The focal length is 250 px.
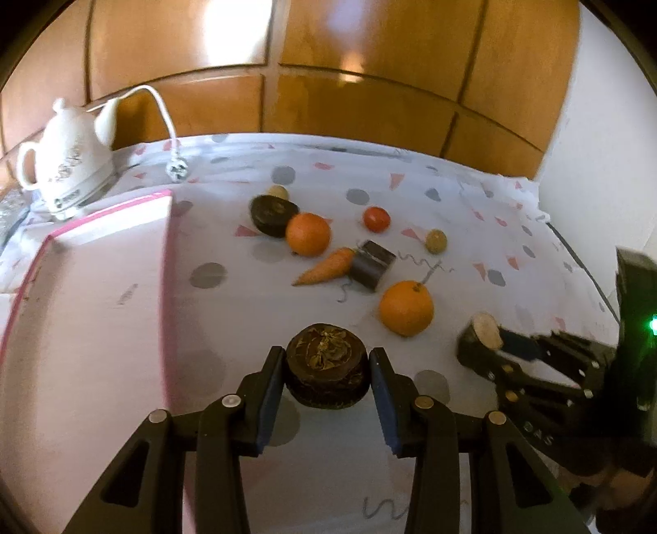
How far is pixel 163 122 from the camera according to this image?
32.1 centimetres

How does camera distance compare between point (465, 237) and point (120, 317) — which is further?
point (465, 237)

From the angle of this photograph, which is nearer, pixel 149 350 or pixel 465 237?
pixel 149 350

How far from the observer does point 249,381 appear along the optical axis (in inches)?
3.52

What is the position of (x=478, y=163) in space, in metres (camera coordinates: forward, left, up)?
(0.494, -0.381, 0.306)

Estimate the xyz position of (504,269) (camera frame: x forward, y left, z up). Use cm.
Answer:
(27.2, -23.3, 2.1)

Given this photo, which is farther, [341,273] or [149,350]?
[341,273]

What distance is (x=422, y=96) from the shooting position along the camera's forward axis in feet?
1.22

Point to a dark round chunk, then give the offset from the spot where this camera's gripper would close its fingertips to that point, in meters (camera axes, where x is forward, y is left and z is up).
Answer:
(327, 366), offset (-0.027, -0.001, 0.001)

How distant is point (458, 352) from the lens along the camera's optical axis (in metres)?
0.17

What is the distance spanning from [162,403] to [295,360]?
0.09 m

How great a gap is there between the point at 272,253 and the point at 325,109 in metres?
0.34

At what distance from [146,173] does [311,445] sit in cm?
43.5

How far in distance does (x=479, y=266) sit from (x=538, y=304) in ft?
0.34

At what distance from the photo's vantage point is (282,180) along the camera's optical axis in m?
0.30

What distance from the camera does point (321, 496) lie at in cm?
9.8

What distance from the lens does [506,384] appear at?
0.382ft

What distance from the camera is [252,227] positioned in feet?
0.78
